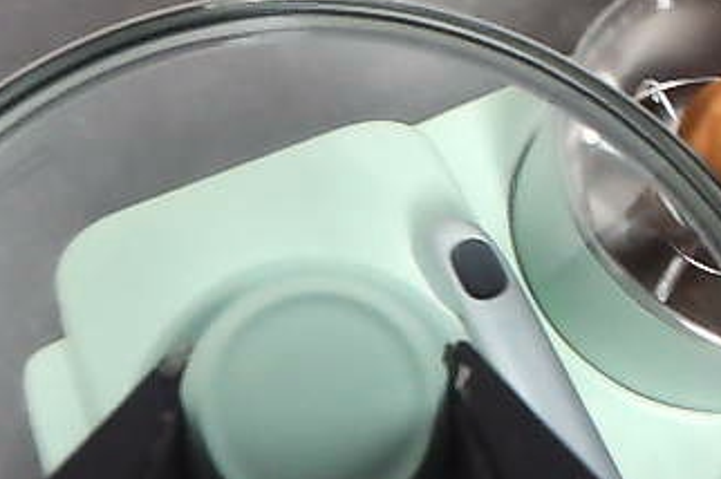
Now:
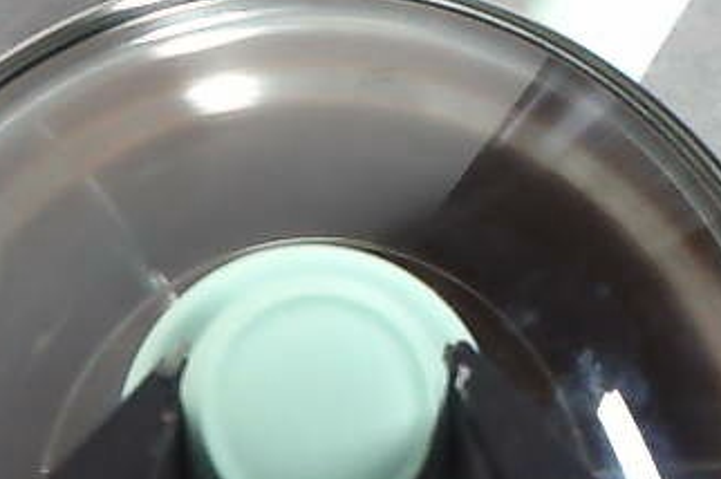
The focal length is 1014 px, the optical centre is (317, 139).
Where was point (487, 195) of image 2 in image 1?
out of view
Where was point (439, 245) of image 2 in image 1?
out of view
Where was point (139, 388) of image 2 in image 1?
on the gripper
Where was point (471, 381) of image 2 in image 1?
on the gripper
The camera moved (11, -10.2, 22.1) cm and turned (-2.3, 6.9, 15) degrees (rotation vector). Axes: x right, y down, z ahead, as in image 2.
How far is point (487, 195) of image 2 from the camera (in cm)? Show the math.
Same point in image 1: out of view, so can't triangulate
Estimated depth ≈ 18.5 cm
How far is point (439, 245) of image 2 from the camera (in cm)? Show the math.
Same point in image 1: out of view, so can't triangulate
Estimated depth ≈ 18.8 cm
